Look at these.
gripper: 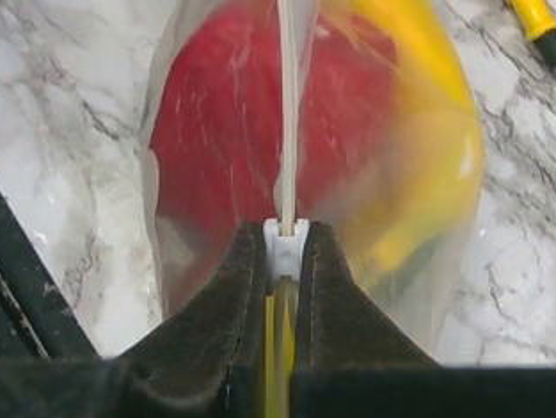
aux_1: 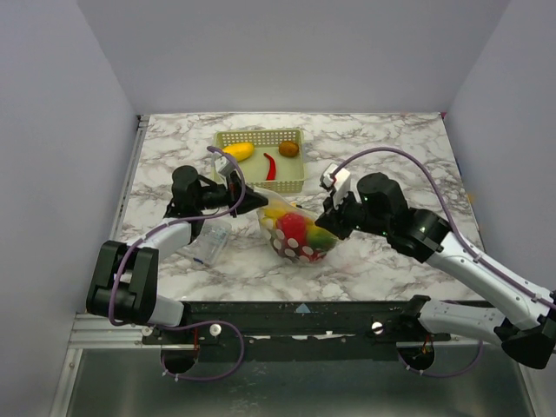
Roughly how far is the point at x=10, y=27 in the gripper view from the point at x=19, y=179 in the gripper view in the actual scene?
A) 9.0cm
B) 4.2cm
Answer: A
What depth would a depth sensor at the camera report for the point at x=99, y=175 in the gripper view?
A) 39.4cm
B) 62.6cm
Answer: A
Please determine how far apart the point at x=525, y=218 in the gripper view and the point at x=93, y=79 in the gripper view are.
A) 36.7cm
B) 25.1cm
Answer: B
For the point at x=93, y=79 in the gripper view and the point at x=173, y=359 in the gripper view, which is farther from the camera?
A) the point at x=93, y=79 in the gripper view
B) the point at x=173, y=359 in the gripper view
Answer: A
